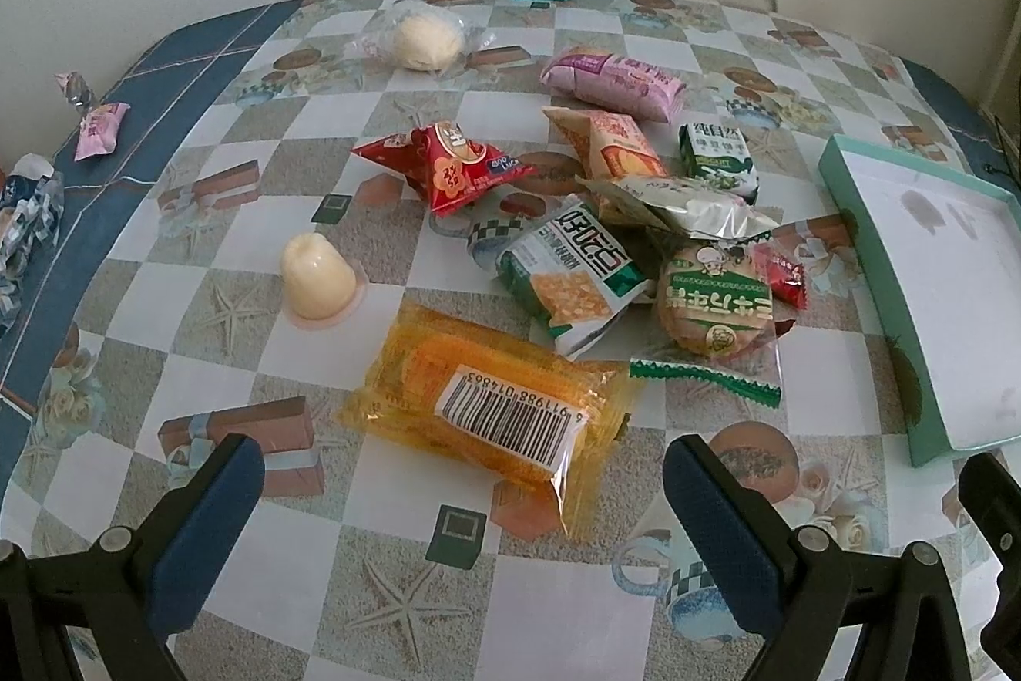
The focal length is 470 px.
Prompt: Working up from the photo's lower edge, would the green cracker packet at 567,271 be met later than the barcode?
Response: yes

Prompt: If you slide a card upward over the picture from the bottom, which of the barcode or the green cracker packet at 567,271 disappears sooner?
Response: the barcode

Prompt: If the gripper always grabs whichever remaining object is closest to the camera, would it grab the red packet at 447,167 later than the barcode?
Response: yes

